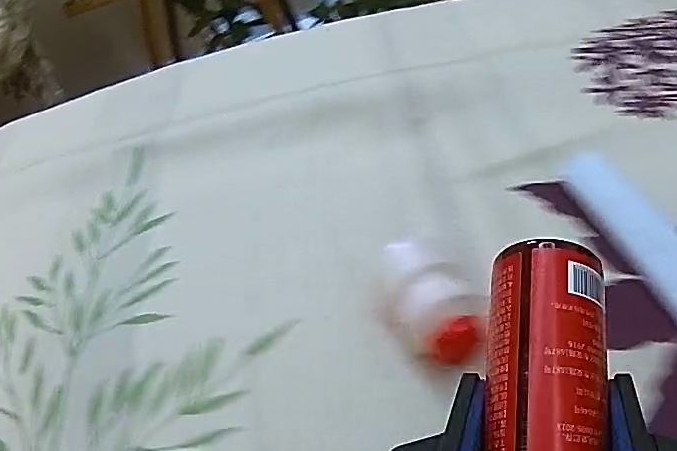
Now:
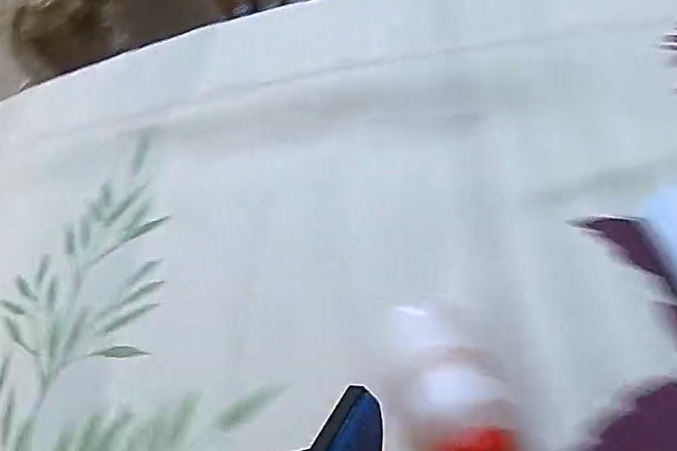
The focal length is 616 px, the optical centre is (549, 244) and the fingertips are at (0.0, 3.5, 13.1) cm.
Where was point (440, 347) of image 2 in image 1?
[426, 262]
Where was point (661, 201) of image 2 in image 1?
[578, 166]
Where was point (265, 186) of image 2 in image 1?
[254, 183]
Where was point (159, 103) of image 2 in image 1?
[146, 126]
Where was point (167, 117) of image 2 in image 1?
[156, 137]
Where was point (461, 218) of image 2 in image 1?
[421, 192]
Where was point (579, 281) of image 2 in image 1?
[520, 226]
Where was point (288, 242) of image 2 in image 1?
[284, 220]
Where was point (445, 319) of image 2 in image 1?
[426, 246]
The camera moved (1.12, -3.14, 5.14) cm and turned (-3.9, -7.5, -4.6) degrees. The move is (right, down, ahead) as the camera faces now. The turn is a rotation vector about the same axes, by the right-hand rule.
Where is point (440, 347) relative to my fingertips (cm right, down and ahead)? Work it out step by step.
Same point in image 1: (426, 262)
Lens distortion: small
Without the rotation = (426, 262) rotated by (3.9, 7.5, 4.6) degrees = (509, 214)
Parallax in y = 214 - 347 = -133 px
Pixels from centre = 214 - 244 = -30 px
Depth = (focal length * move down - pixels from centre * move ahead) / parallax = (616 * (-3.14) - (-30) * 5.14) / (-133) = (-1934.24 - (-154.2)) / (-133) = -1780.04 / (-133) = 13.4 cm
Right of the camera = (x - centre x) * depth / focal length = (440 - 549) * 13.4 / 616 = -2.4 cm
Down from the camera = (y - centre y) * depth / focal length = (347 - 244) * 13.4 / 616 = 2.2 cm
Offset = (right, down, depth) - fingertips = (-2.4, 2.2, 13.4) - (0.0, 3.5, 13.1) = (-2.4, -1.3, 0.3) cm
Between the fingers? maybe
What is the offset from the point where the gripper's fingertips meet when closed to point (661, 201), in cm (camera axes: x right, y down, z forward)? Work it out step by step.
Same point in image 1: (578, 166)
Lens distortion: small
Without the rotation = (578, 166) rotated by (3.9, 7.5, 4.6) degrees = (669, 127)
Parallax in y = 127 - 201 = -74 px
Pixels from centre = 127 - 244 = -117 px
Depth = (focal length * move down - pixels from centre * move ahead) / parallax = (616 * (-3.14) - (-117) * 5.14) / (-74) = (-1934.24 - (-601.38)) / (-74) = -1332.86 / (-74) = 18.0 cm
Right of the camera = (x - centre x) * depth / focal length = (661 - 549) * 18.0 / 616 = 3.3 cm
Down from the camera = (y - centre y) * depth / focal length = (201 - 244) * 18.0 / 616 = -1.3 cm
Offset = (right, down, depth) - fingertips = (3.3, -1.3, 18.0) - (0.0, 3.5, 13.1) = (3.3, -4.8, 4.9) cm
Between the fingers? no
